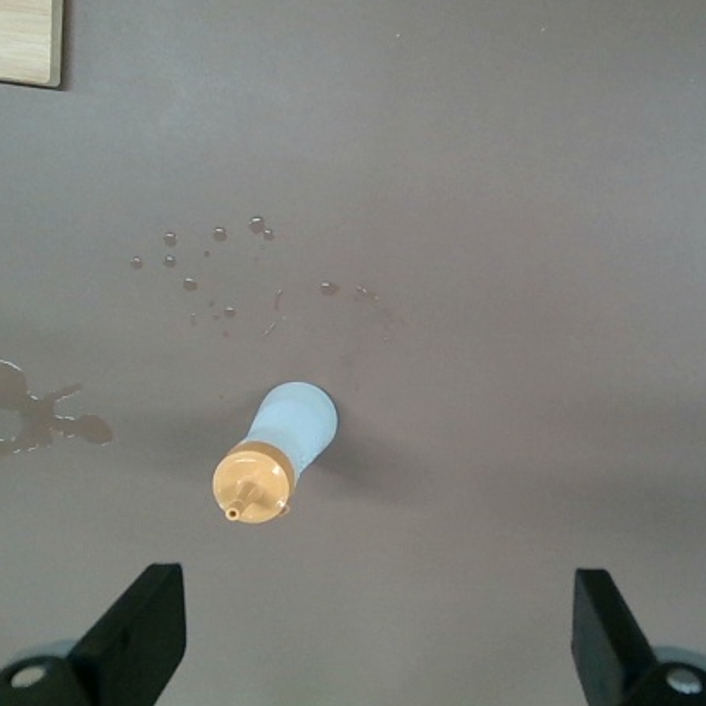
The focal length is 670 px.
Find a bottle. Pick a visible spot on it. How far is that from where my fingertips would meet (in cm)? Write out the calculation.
Where the fingertips would meet: at (383, 582), depth ~ 16.4 cm
Bottle: at (295, 422), depth ~ 52.1 cm
Forward = object depth - fingertip depth = 52.1 - 16.4 = 35.7 cm
Right of the fingertips ~ -9.3 cm
Down from the fingertips ~ 0.5 cm
Straight-line distance = sqrt(forward**2 + right**2 + down**2) = sqrt(35.7**2 + (-9.3)**2 + 0.5**2) = 36.9 cm
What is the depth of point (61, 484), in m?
0.628
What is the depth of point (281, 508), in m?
0.460
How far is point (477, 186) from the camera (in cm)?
57.1
